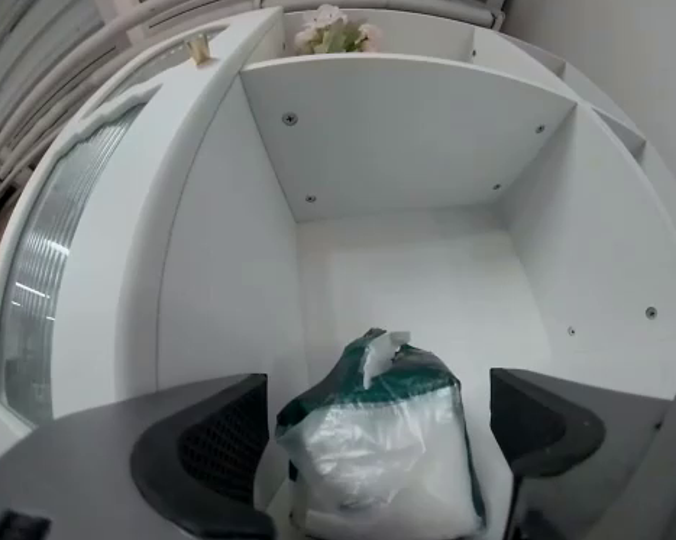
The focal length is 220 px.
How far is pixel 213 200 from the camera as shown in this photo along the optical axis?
0.128 meters

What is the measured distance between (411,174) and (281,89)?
19.7cm

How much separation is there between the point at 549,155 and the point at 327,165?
1.066ft

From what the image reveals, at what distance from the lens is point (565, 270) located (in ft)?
0.706

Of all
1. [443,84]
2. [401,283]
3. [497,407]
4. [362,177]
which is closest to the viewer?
[497,407]

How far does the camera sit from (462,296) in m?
0.300

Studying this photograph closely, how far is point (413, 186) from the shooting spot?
30.3 cm

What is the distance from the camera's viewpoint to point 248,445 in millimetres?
86

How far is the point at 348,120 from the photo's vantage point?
202mm

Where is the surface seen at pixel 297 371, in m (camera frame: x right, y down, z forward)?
(-0.050, 0.120, 0.250)

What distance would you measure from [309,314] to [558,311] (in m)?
0.388

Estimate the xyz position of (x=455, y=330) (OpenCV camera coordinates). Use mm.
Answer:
(169, 92, 285)

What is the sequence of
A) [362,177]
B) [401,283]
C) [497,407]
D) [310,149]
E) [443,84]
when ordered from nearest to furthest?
[497,407]
[443,84]
[310,149]
[362,177]
[401,283]

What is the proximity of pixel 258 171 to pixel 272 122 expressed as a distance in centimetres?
5.3

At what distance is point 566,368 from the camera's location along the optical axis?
21.3 centimetres

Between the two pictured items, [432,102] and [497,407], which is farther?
[432,102]

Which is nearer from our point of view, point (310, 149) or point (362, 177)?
point (310, 149)

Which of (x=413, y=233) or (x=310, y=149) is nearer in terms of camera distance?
(x=310, y=149)

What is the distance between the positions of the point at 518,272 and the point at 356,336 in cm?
30.0

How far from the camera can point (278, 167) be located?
0.839 ft

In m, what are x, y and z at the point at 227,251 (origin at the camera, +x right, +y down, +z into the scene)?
(-0.074, -0.012, 0.143)

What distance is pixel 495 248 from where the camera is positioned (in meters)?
0.320

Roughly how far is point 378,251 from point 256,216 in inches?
7.75
